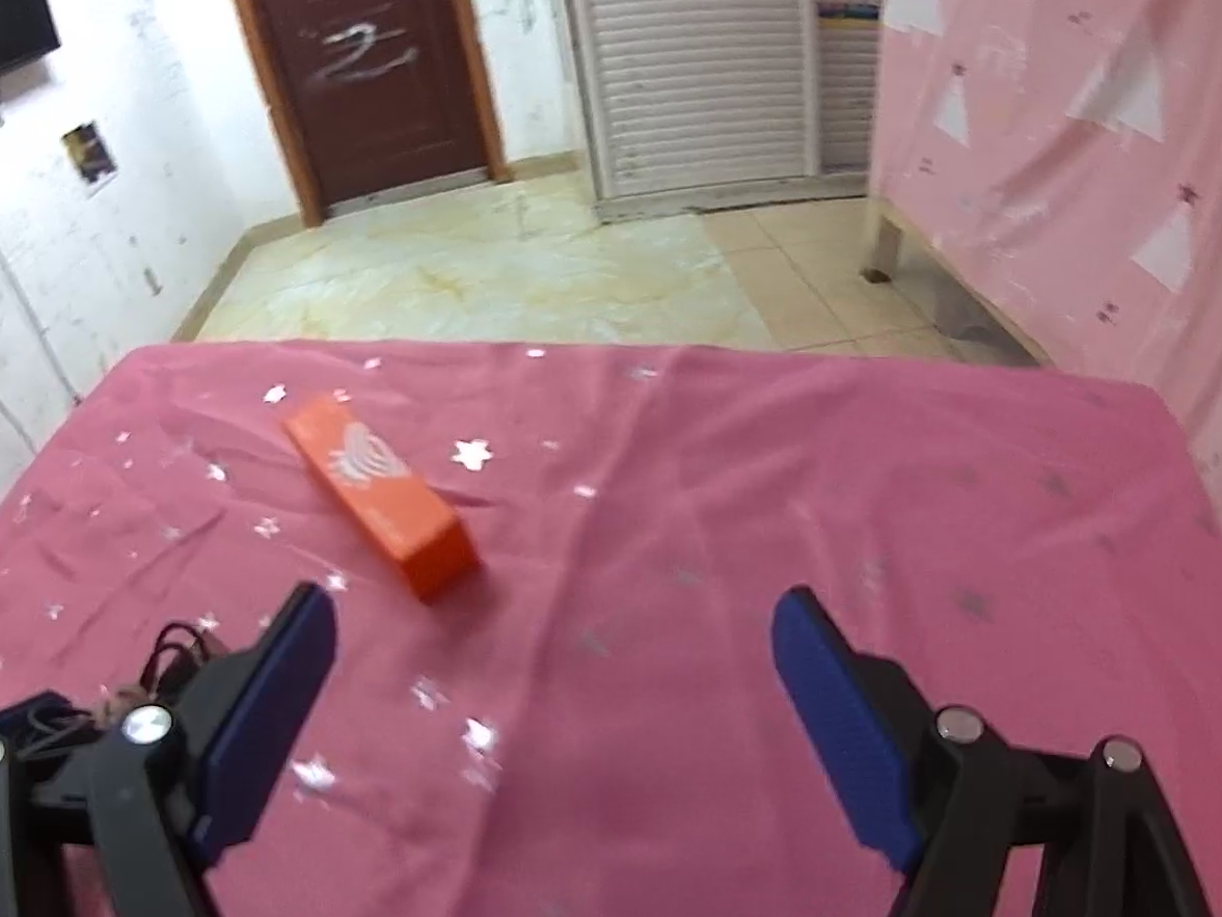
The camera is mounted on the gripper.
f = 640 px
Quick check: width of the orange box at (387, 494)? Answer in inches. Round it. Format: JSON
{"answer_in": 1}
